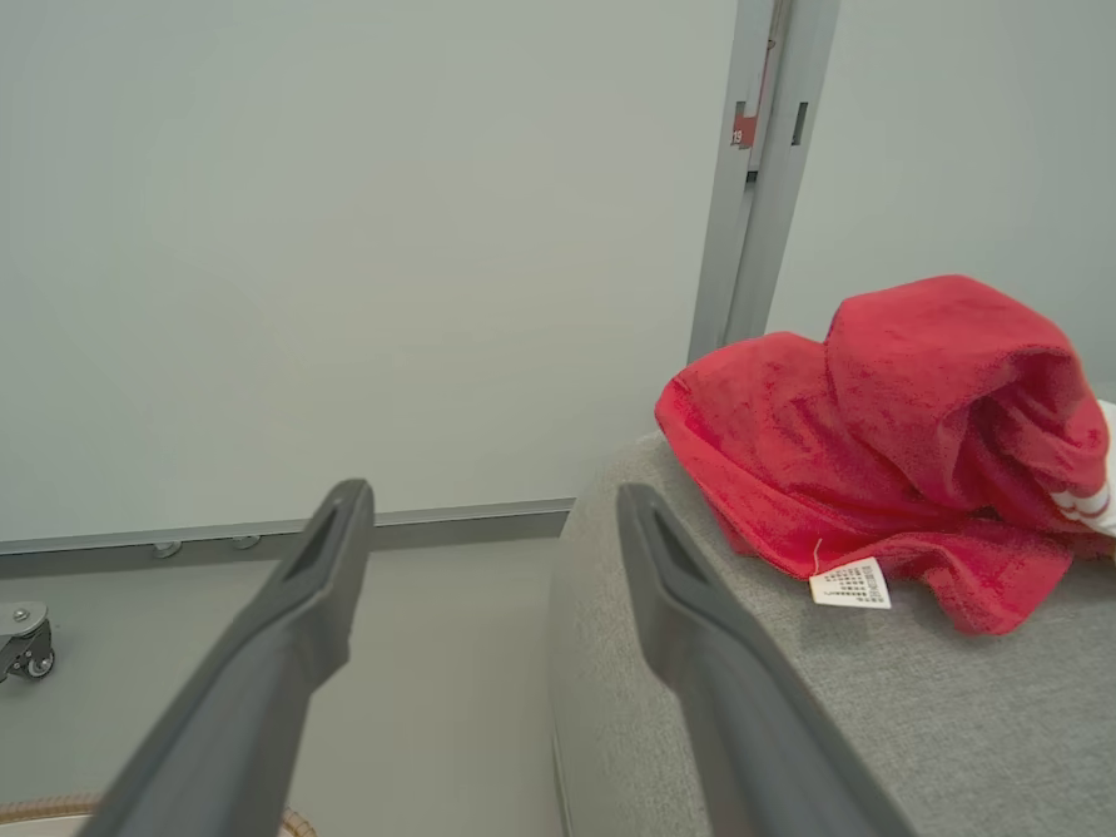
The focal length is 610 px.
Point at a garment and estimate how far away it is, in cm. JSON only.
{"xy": [893, 442], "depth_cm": 22.4}
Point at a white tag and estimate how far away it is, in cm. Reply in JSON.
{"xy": [849, 587], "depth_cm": 23.0}
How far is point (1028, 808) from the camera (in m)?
0.182
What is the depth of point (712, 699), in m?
0.071
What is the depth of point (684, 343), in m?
0.657
